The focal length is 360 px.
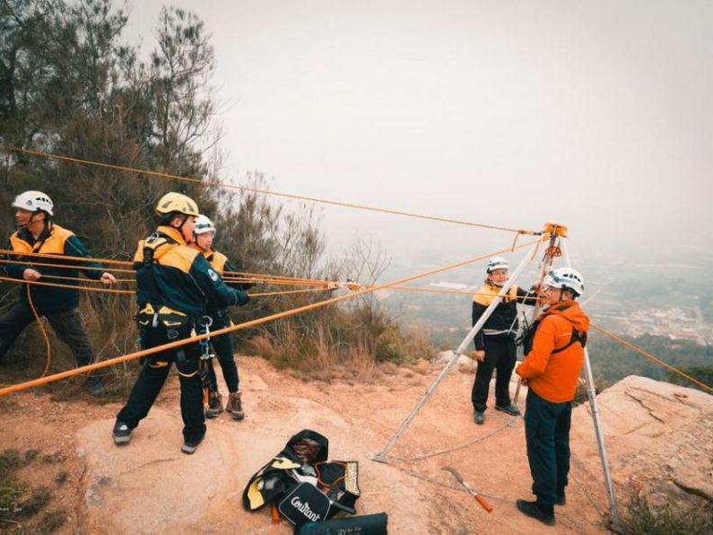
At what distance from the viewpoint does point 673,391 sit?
5661mm

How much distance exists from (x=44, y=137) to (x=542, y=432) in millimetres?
9866

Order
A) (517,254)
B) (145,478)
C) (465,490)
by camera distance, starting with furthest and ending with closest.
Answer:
1. (517,254)
2. (465,490)
3. (145,478)

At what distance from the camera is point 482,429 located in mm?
4954

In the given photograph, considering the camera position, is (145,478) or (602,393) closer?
(145,478)

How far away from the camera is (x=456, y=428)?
16.2 feet

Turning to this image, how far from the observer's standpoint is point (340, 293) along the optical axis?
13920 mm

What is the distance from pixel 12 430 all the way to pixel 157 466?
152 cm

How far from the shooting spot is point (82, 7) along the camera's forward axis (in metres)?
8.58

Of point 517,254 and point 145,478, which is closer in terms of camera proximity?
point 145,478

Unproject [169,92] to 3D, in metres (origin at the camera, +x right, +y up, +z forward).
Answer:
(-4.52, 4.24, 8.83)

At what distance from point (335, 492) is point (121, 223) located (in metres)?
6.29

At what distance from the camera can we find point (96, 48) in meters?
8.48

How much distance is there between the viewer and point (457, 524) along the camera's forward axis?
3.05 metres

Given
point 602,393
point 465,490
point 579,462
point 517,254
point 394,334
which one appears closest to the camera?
point 465,490

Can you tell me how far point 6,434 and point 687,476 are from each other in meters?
7.18

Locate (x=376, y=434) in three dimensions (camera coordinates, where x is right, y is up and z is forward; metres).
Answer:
(0.26, -2.12, 4.55)

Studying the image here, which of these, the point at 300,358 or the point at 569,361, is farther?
the point at 300,358

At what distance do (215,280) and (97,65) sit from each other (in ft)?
26.8

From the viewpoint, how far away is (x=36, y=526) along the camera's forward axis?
8.45 feet

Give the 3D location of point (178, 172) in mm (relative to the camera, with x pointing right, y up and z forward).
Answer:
(-4014, 2132, 8236)

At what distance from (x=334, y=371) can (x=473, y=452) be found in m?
2.69

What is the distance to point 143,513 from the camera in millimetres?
2707
